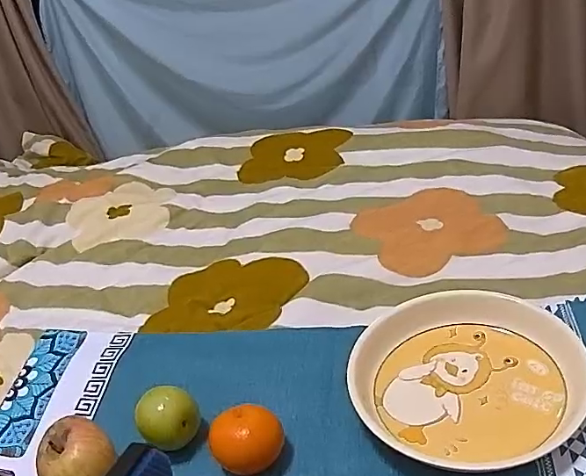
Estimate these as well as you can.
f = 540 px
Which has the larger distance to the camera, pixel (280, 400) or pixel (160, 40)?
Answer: pixel (160, 40)
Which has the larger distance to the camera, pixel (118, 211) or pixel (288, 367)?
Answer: pixel (118, 211)
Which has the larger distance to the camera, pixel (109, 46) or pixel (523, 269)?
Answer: pixel (109, 46)
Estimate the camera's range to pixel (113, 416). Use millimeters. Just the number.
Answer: 466
